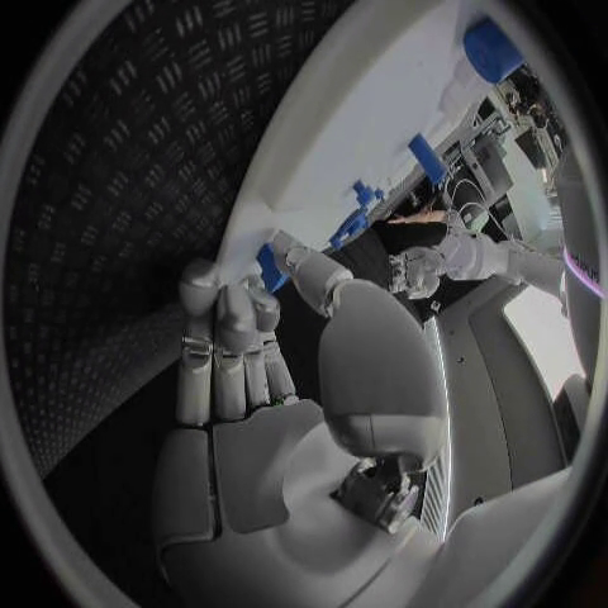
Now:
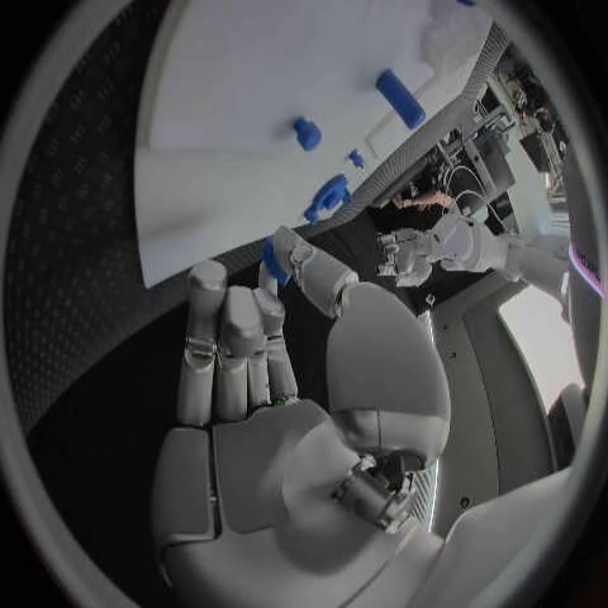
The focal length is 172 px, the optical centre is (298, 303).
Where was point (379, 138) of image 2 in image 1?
[397, 174]
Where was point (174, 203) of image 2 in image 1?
[255, 246]
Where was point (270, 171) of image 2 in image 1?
[322, 216]
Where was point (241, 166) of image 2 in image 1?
[307, 215]
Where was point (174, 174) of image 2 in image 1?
[264, 223]
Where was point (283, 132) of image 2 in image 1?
[347, 193]
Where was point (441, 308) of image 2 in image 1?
[447, 314]
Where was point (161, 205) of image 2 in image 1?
[245, 248]
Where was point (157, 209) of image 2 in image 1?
[242, 251]
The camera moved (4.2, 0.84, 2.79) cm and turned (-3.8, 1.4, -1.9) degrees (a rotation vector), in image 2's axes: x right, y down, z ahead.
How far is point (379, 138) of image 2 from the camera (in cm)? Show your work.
In image 1: (397, 174)
Lens distortion: too large to triangulate
Depth by eye ≈ 16.3 cm
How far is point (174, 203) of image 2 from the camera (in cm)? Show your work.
In image 1: (255, 246)
Lens distortion: too large to triangulate
Depth by eye ≈ 7.7 cm
